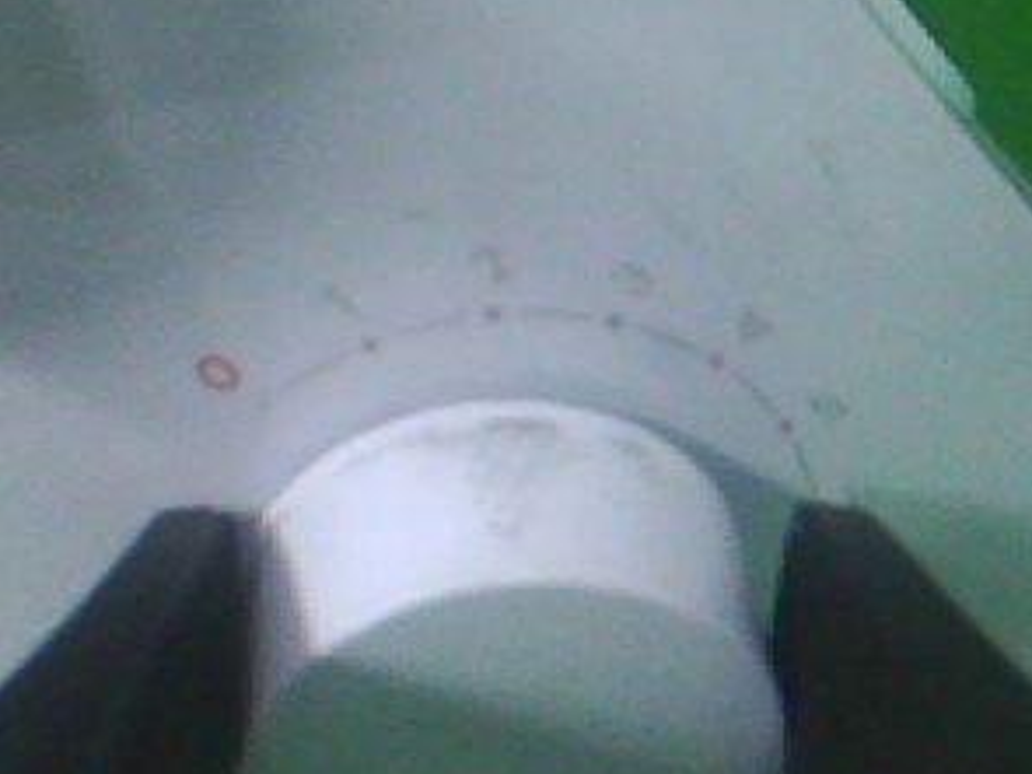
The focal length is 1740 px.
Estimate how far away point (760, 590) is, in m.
0.12
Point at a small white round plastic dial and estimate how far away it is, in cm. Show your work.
Position in the image: (491, 719)
Endpoints: (265, 659), (777, 705)
Span in pixels = sqrt((777 - 265)**2 + (705 - 659)**2) = 514 px
True span ~ 3.1 cm
Depth = focal length * true span / span in pixels = 1740 * 3.1 / 514 = 10.5 cm
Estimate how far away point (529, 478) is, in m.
0.11
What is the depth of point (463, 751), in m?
0.11
